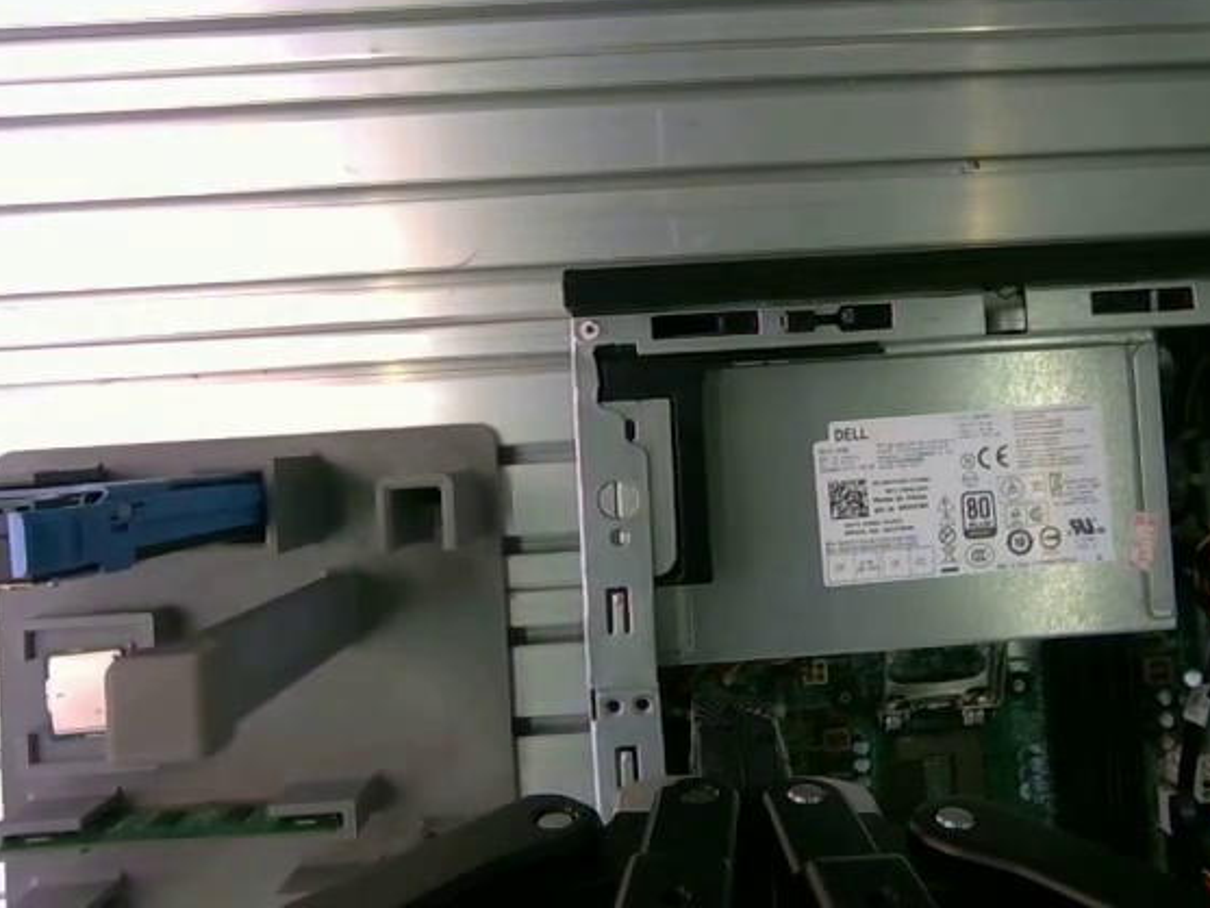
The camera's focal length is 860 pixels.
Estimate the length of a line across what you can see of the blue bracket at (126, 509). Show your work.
Real size: about 2.5 cm
Opposite edges: (125, 480), (130, 565)
Size in the image = sqrt((130 - 125)^2 + (565 - 480)^2) = 85 px
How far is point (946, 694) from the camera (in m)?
0.356
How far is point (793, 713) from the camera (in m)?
0.357
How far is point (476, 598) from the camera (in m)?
0.371
